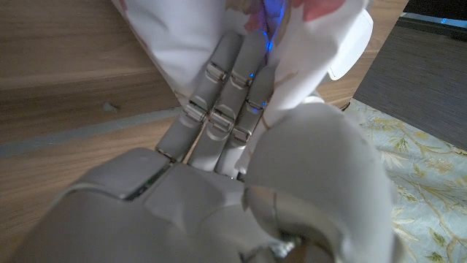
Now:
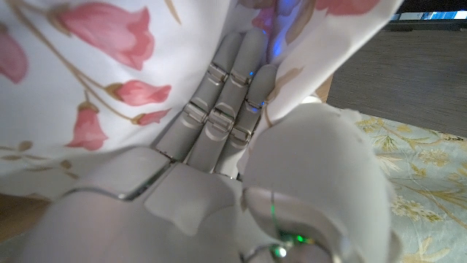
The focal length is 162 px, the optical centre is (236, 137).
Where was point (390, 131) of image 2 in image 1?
[407, 135]
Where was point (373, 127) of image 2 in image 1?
[392, 128]
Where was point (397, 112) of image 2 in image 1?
[427, 127]
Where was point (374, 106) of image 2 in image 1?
[405, 115]
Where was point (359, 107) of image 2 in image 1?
[389, 112]
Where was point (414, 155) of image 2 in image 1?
[421, 160]
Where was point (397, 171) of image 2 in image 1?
[399, 167]
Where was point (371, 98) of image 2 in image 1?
[405, 106]
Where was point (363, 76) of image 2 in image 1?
[404, 81]
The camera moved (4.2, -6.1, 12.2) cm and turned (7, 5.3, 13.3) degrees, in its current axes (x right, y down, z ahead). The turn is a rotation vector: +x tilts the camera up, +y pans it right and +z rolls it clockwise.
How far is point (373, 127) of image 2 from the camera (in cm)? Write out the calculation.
Same point in image 1: (392, 128)
Lens distortion: small
Without the rotation = (392, 128) rotated by (-7, -5.3, -13.3) degrees = (361, 117)
Parallax in x = 361 - 373 = -12 px
Pixels from centre = 361 - 236 = 125 px
Depth = (focal length * move right - pixels from centre * move ahead) / parallax = (162 * 4.2 - 125 * 12.2) / (-12) = (680.4 - 1525) / (-12) = -844.6 / (-12) = 70.4 cm
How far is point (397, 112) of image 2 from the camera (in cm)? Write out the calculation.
Same point in image 1: (427, 127)
Lens distortion: small
Without the rotation = (427, 127) rotated by (-7, -5.3, -13.3) degrees = (388, 109)
Parallax in x = 388 - 397 = -9 px, too small to triangulate
Estimated depth ≈ 141.6 cm
